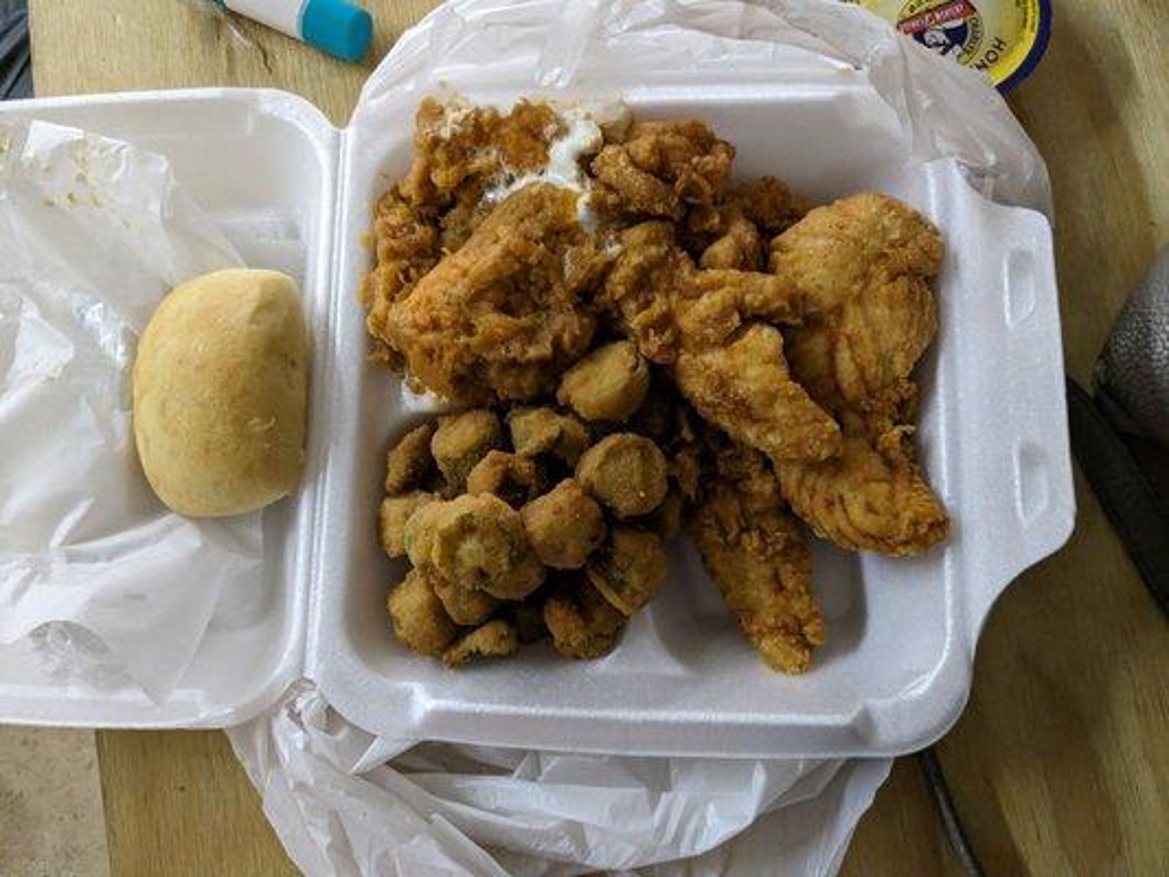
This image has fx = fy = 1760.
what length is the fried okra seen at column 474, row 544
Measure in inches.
1.8 inches
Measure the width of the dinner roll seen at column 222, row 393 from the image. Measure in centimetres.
5.8 centimetres
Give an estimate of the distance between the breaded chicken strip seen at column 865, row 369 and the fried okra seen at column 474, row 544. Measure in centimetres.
13.9 centimetres
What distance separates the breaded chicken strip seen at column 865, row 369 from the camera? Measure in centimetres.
57.2 centimetres
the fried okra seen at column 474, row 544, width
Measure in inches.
1.1 inches
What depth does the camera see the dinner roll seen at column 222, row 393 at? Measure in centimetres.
58.3 centimetres
